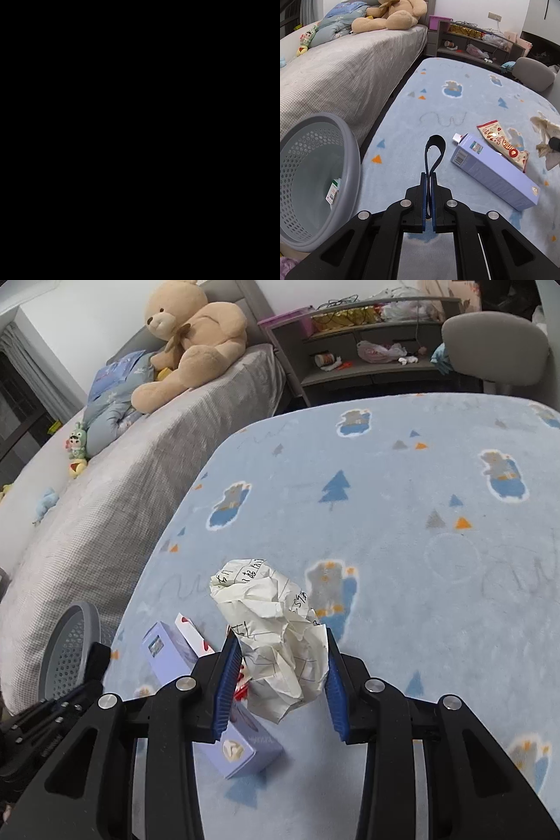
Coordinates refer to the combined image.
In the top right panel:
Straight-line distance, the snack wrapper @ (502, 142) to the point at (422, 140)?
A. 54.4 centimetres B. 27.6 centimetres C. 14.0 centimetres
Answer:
C. 14.0 centimetres
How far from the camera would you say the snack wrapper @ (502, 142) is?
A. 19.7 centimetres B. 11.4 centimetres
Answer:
A. 19.7 centimetres
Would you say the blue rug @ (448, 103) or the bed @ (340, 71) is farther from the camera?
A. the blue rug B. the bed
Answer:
B. the bed
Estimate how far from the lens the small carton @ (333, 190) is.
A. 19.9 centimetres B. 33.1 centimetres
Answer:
B. 33.1 centimetres
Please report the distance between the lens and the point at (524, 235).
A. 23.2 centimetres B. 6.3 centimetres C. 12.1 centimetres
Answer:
C. 12.1 centimetres
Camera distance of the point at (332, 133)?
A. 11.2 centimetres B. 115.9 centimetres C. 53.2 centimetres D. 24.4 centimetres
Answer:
D. 24.4 centimetres
